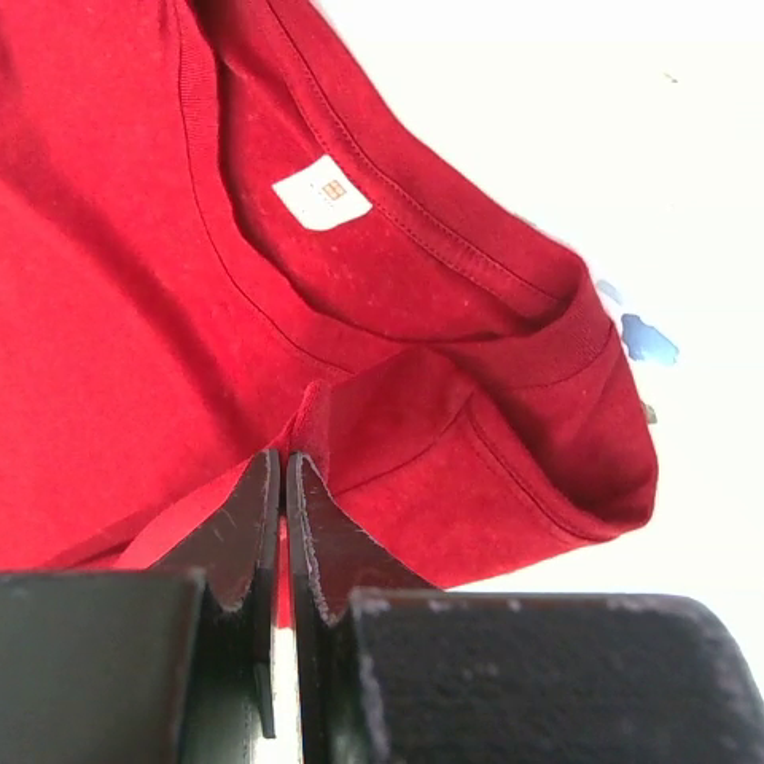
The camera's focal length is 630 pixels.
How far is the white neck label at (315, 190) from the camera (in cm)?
22.3
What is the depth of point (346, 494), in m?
0.241
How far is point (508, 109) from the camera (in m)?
0.194
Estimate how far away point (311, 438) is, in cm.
14.9
